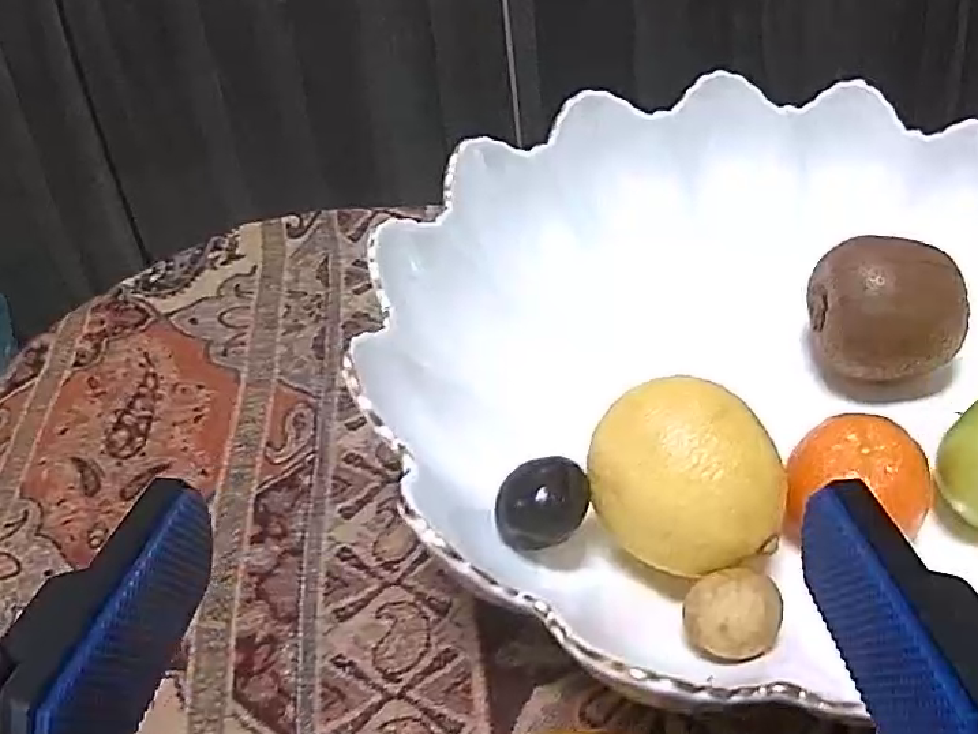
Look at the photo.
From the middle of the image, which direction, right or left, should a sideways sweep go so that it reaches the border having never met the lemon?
left

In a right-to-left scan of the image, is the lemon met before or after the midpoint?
before

